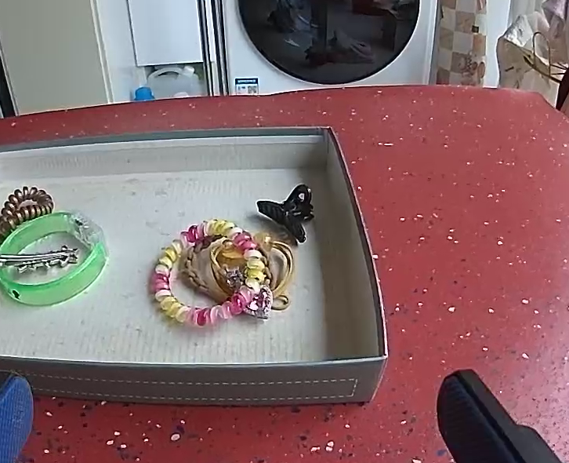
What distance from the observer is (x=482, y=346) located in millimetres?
245

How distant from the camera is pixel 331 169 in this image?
0.35 metres

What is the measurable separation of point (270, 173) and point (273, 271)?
0.389ft

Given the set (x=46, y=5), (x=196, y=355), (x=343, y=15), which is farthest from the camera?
(x=343, y=15)

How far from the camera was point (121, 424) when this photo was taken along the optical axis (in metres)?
0.21

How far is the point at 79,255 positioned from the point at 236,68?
111.6cm

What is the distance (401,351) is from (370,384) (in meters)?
0.04

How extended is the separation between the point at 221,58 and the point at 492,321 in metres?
1.03

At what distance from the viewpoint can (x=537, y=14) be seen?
3.064ft

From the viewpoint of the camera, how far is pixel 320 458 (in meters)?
0.20

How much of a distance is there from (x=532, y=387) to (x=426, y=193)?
0.17 meters

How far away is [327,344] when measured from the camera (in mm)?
244

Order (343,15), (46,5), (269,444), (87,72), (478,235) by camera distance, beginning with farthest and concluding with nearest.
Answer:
(343,15) → (87,72) → (46,5) → (478,235) → (269,444)

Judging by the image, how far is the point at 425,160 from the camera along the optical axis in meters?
0.39

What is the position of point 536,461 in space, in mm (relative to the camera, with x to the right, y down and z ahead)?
(47, 41, 72)

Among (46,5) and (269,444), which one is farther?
(46,5)

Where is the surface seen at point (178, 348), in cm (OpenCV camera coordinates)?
(-5.4, 6.0, 23.9)

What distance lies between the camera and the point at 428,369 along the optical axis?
23.4 cm

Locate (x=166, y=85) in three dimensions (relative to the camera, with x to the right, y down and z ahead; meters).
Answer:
(-0.333, -0.423, 1.316)

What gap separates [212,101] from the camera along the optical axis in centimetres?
48.5

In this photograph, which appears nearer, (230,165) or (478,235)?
(478,235)

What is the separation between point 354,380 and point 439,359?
0.06 metres

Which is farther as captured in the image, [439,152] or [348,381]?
[439,152]
